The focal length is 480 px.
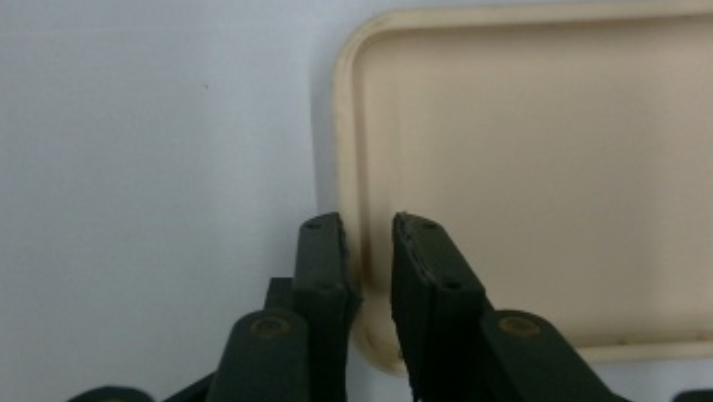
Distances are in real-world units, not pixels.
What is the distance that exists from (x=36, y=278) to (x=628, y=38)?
15.2 centimetres

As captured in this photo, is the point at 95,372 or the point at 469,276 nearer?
the point at 469,276

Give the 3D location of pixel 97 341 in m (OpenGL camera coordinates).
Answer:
(-0.064, -0.035, -0.112)

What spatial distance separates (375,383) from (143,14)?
104 mm

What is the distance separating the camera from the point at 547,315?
11.9 centimetres

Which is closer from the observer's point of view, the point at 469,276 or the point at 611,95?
the point at 469,276

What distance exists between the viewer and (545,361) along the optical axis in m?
0.061

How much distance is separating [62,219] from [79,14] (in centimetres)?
4.8

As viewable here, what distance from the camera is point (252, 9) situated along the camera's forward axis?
0.359 feet

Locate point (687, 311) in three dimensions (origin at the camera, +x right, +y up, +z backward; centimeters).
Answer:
(8.2, -2.8, -12.1)

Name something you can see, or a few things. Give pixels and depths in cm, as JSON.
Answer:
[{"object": "smooth cream phone case", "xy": [587, 169], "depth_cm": 11.7}]

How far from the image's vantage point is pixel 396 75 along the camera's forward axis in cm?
11.2

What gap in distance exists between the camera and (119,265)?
11.1 centimetres

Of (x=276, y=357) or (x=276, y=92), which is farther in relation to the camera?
(x=276, y=92)

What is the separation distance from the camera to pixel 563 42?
115 millimetres

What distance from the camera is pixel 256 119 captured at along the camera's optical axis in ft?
0.364

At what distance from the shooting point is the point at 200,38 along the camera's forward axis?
109mm

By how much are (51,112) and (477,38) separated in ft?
0.331
